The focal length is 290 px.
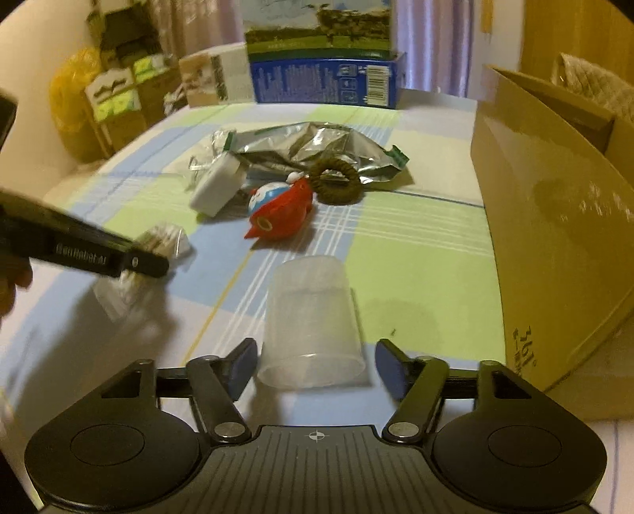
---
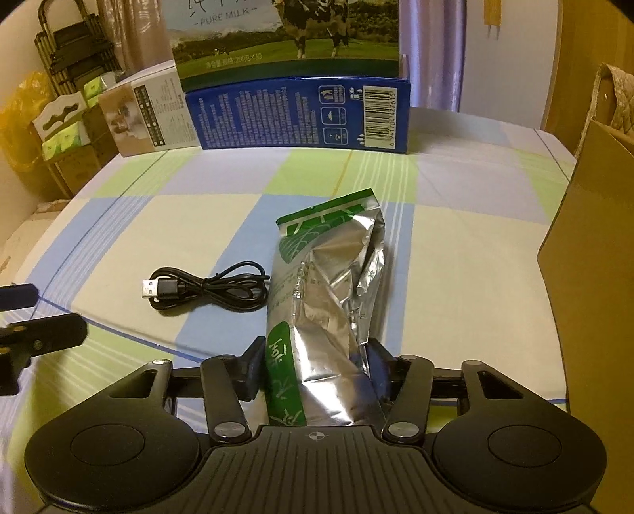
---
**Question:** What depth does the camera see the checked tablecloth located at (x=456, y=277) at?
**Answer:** roughly 19.9 cm

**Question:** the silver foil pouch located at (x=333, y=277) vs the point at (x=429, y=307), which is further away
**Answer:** the point at (x=429, y=307)

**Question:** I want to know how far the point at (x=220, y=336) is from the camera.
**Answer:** roughly 18.7 cm

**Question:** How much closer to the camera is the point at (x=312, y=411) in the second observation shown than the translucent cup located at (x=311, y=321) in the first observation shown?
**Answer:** 3.1 cm

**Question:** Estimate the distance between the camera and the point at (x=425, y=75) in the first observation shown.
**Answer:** roughly 112.3 cm

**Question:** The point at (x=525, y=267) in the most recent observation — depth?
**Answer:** roughly 19.7 cm

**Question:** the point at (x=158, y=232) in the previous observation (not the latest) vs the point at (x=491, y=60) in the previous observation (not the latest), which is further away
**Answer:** the point at (x=491, y=60) in the previous observation (not the latest)

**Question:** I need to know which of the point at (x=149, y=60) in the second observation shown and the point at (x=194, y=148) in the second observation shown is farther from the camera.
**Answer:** the point at (x=149, y=60) in the second observation shown

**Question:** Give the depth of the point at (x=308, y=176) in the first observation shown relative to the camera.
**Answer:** roughly 26.9 cm

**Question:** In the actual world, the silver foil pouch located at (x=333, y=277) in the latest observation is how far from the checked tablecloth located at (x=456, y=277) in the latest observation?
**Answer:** roughly 11.0 cm

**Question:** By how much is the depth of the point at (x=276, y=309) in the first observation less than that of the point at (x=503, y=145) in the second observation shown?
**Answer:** 18.6 cm

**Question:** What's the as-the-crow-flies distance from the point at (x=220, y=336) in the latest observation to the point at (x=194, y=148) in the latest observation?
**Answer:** roughly 32.2 cm

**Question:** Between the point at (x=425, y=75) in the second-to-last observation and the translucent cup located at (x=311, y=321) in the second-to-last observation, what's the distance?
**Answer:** roughly 149.3 cm

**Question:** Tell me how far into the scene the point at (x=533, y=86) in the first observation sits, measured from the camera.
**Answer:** roughly 22.5 cm

